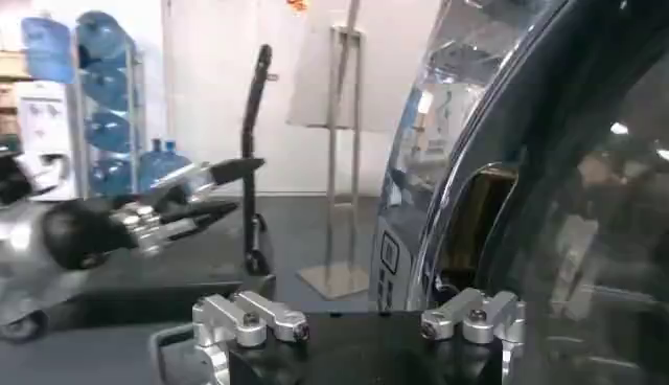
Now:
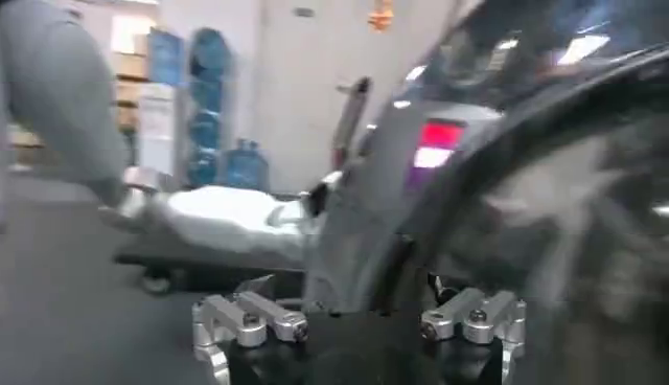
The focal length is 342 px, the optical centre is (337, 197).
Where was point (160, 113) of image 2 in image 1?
[47, 116]
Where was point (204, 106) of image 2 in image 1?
[104, 104]
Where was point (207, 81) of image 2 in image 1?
[105, 75]
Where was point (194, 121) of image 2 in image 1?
[93, 123]
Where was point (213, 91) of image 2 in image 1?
[114, 87]
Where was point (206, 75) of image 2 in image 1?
[103, 68]
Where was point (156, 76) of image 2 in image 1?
[36, 72]
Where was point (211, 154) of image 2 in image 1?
[120, 159]
